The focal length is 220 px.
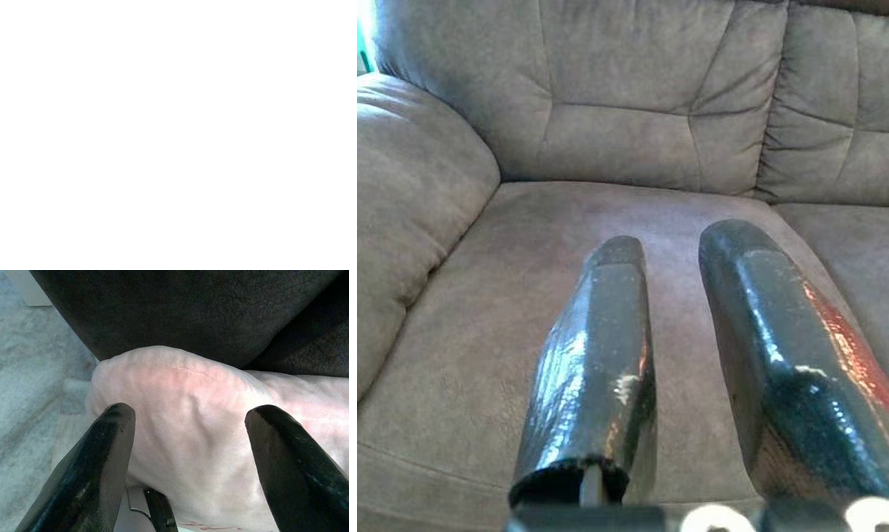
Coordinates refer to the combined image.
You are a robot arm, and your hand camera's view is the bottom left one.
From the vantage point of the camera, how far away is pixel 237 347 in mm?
218

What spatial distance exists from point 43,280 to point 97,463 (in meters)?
0.158

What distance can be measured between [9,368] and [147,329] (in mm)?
395

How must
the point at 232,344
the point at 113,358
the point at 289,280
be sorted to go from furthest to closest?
1. the point at 232,344
2. the point at 113,358
3. the point at 289,280

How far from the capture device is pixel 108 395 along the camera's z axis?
174mm

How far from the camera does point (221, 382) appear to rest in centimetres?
14.7

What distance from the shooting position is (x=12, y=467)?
1.296ft

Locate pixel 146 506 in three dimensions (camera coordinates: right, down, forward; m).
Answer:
(-0.024, 0.091, 0.184)

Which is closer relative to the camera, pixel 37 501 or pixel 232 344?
pixel 37 501

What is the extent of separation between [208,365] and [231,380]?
0.019 meters

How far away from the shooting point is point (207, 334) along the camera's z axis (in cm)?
19.8

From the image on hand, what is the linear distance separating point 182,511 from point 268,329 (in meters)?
0.185

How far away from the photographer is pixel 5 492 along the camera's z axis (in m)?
0.383

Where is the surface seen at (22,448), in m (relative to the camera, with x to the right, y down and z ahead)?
(-0.285, 0.092, 0.407)

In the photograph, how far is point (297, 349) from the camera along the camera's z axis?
0.648 feet

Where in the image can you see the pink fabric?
(217, 433)

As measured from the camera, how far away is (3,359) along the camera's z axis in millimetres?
444

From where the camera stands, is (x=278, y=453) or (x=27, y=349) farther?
(x=27, y=349)
